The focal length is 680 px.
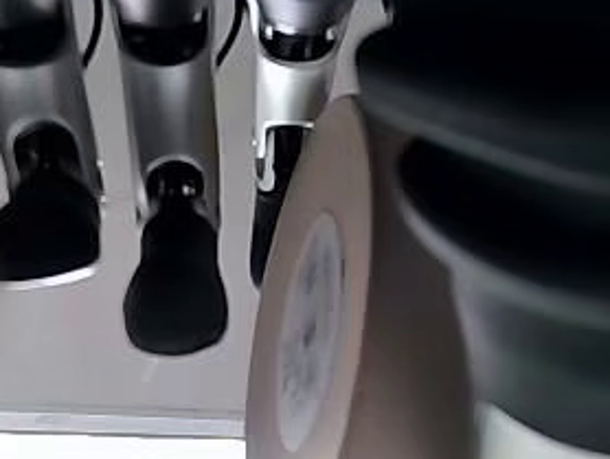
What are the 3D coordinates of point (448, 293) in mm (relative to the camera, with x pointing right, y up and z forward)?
(17, -8, 84)

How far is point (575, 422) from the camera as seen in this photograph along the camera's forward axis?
0.07 m

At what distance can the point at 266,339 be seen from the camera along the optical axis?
4.87 inches

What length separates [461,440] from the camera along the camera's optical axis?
8.6cm

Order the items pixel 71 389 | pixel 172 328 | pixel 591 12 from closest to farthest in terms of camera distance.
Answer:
pixel 591 12
pixel 172 328
pixel 71 389

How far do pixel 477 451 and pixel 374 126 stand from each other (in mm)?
44

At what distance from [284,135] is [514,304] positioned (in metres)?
0.08

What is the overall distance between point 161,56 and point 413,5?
0.217 feet

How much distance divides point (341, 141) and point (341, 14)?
30 millimetres

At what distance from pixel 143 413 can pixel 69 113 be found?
3.696ft

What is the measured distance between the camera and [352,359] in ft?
0.28

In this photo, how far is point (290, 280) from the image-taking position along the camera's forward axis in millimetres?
113

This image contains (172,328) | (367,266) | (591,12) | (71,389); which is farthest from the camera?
(71,389)

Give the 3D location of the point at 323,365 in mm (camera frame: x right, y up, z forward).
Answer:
(3, -19, 94)

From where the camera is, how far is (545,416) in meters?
0.07

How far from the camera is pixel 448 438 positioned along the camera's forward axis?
8.5cm

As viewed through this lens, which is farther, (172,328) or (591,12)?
(172,328)

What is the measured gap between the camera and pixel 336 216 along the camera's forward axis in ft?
0.32

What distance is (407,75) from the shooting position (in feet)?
0.22

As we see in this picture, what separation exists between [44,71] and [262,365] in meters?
0.06

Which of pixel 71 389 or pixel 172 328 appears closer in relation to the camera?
pixel 172 328

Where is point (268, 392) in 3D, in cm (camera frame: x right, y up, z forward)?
(-0.6, -2.8, 11.7)
